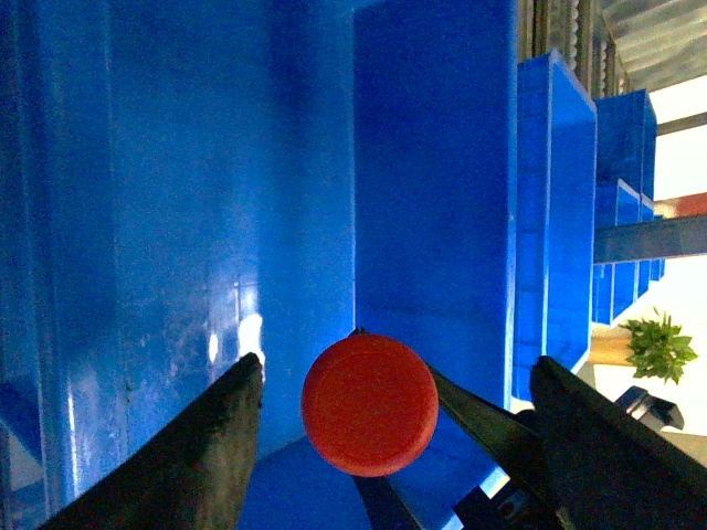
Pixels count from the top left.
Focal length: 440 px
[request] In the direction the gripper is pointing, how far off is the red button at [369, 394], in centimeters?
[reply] Approx. 1.1 cm.
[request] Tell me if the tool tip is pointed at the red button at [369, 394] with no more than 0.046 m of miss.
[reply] Yes.
